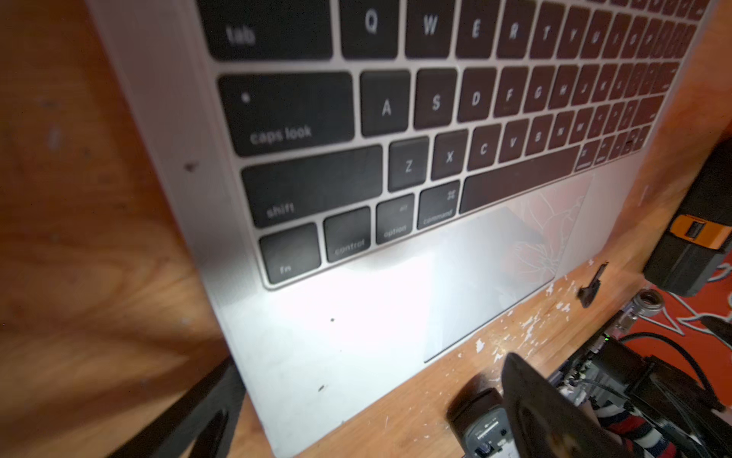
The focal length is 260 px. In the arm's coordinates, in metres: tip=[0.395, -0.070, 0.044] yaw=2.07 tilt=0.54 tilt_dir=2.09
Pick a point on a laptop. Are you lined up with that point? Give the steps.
Laptop: at (397, 155)
Spot straight below the gripper: (348, 330)
Offset right in the picture ≈ 0.019 m
Offset up in the picture ≈ 0.068 m
Picture right, in the arm's axes = (cos(yaw), sin(yaw)) = (cos(2.07), sin(2.07)) = (-0.479, 0.878)
Picture up, in the arm's axes = (-sin(yaw), cos(yaw)) = (-0.878, -0.479)
Move = offset right × picture right + offset up × picture up = 0.019 × (-0.479, 0.878) + 0.068 × (-0.878, -0.479) = (-0.069, -0.016) m
New position = tip + move = (0.395, -0.070) + (-0.069, -0.016) = (0.326, -0.086) m
Distance to move = √((-0.069)² + (-0.016)²) = 0.071 m
Lined up (within 0.02 m)? 0.071 ≥ 0.02, so no
